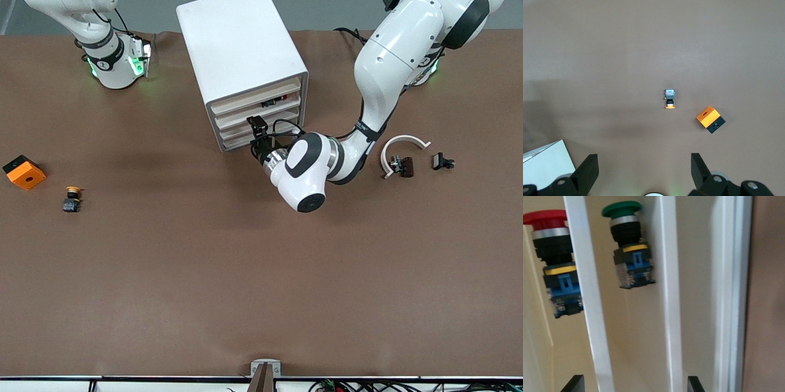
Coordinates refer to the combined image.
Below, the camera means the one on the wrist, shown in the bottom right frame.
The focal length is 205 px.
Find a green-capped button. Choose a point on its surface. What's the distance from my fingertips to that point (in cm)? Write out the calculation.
Where the fingertips would meet: at (635, 389), depth: about 16.4 cm
Green-capped button: at (622, 209), depth: about 18.1 cm
Forward = object depth - fingertip depth = 18.1 - 16.4 = 1.7 cm
Right of the fingertips: about -1.3 cm
Down from the fingertips: about -15.4 cm
Total distance = sqrt(forward^2 + right^2 + down^2) = sqrt(1.7^2 + (-1.3)^2 + (-15.4)^2) = 15.5 cm
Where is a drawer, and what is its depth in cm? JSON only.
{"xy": [586, 316], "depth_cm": 14.2}
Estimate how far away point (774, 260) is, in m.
0.178
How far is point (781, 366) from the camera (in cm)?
18.7
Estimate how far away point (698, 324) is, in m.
0.256
